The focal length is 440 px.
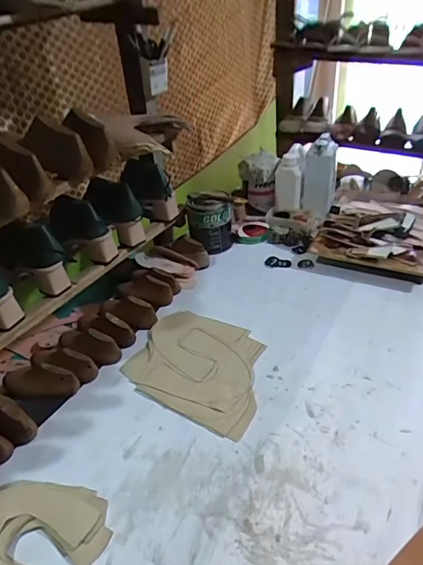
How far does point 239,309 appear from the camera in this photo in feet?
3.055

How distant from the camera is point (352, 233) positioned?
3.336 ft

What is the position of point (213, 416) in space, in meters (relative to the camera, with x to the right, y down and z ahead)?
(0.003, 0.216, 0.706)

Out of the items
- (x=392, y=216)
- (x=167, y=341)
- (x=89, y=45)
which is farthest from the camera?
(x=89, y=45)

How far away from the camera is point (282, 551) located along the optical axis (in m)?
0.545

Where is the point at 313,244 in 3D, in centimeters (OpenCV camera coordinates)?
(23.7, -8.8, 102.0)

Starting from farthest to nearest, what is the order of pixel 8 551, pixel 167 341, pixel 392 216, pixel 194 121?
pixel 194 121 > pixel 392 216 > pixel 167 341 > pixel 8 551

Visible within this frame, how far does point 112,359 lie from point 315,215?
67.4 centimetres

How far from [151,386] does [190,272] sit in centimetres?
34.8

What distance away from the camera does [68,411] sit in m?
0.750

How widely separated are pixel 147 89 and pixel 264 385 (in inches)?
26.99

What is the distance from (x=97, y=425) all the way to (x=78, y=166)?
17.58 inches

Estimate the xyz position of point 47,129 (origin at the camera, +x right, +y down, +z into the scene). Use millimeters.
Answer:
(-287, -268, 769)

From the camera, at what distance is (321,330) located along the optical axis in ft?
2.842

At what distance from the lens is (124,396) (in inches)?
30.05

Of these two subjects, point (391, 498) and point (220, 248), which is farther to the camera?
point (220, 248)

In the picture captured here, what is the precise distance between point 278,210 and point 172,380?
62.9 cm

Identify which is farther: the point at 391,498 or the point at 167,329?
the point at 167,329

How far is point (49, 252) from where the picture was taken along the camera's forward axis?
806 millimetres

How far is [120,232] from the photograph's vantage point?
956mm

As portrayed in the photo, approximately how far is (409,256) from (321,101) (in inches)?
37.22

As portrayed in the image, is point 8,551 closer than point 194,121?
Yes

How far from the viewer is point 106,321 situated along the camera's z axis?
84.1 cm
